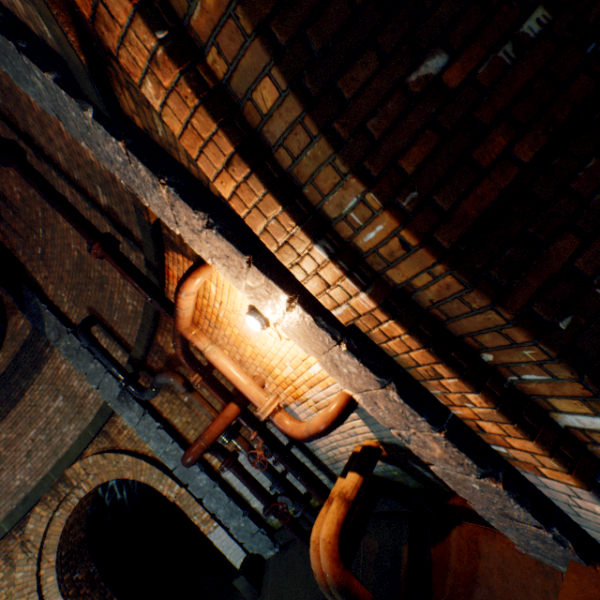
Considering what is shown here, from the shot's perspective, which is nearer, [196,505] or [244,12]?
[244,12]

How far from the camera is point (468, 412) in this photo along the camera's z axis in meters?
1.46

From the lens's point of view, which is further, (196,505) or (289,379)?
(196,505)

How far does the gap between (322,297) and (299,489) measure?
15.3 ft

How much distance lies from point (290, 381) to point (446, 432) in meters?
2.16

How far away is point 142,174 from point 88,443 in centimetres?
694

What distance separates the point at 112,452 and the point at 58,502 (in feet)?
5.84

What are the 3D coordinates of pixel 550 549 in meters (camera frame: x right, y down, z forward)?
(1.49, 1.49, 1.79)

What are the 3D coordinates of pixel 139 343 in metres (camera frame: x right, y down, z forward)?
(-2.91, 0.79, 5.44)

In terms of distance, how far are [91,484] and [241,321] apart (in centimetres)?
640

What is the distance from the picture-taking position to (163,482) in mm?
6180

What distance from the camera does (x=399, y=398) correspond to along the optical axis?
1776 mm

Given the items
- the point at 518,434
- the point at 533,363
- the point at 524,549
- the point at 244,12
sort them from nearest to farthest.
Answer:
the point at 244,12, the point at 533,363, the point at 518,434, the point at 524,549

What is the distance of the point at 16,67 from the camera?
2453mm

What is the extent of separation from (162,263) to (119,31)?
9.91 feet

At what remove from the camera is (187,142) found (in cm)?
139

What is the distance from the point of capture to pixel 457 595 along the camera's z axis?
100 inches

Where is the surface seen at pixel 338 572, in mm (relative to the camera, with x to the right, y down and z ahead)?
(321, 2245, 2473)

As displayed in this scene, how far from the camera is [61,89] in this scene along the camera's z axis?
6.86 feet

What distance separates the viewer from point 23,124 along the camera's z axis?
162 inches

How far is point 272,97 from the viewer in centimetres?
102

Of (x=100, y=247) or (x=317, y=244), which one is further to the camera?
(x=100, y=247)

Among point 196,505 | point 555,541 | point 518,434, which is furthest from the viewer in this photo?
point 196,505
